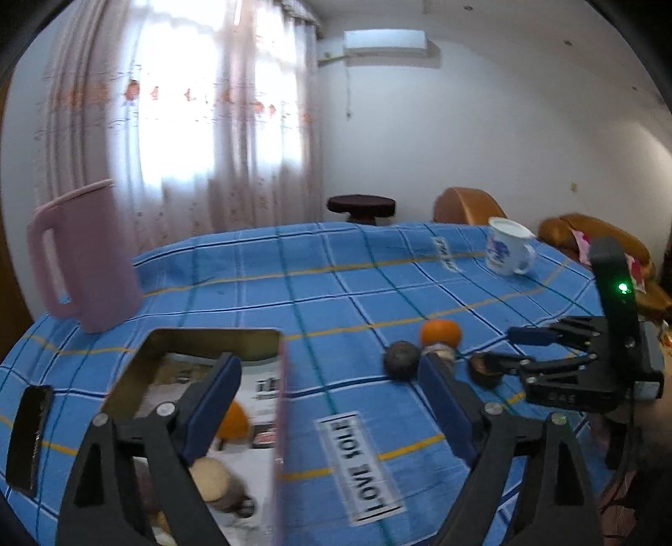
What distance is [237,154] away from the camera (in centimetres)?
127.8

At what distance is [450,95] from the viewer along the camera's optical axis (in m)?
1.755

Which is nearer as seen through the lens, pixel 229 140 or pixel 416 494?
pixel 416 494

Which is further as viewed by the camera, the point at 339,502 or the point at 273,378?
the point at 273,378

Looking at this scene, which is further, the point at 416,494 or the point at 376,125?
the point at 376,125

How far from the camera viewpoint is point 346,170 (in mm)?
2423

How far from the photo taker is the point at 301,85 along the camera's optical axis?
5.711 feet

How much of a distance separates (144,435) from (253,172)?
1.693 m

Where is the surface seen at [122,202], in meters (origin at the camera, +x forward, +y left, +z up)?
(0.721, 0.807, 0.330)

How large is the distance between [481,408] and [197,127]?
57.26 inches

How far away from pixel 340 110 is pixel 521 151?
1.903 meters

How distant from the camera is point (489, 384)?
203 millimetres

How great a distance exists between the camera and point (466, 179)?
6.901ft

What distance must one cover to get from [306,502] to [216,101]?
5.174ft

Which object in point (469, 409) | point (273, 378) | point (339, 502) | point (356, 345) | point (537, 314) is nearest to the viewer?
point (469, 409)

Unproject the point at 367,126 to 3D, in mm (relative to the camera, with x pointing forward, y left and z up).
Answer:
(2168, -387, 1591)

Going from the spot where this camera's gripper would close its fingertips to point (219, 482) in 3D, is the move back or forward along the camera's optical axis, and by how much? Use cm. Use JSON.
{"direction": "back", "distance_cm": 2.0}

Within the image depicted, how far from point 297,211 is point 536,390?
2183mm

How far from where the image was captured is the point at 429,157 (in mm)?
2131

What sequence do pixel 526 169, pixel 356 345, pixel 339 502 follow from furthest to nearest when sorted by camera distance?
pixel 526 169 > pixel 356 345 > pixel 339 502

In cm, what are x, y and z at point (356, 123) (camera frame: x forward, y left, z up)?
(218.4, -27.7, 163.4)

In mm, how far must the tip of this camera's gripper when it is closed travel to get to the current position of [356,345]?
148

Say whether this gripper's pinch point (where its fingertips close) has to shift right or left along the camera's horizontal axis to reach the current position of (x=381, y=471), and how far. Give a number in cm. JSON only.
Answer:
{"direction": "right", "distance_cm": 3.8}

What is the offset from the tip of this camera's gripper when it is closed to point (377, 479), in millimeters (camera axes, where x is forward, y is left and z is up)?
(11, -35, -100)

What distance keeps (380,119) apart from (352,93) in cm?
40.4

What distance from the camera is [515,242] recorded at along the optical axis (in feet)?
1.282

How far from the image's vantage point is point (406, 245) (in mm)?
467
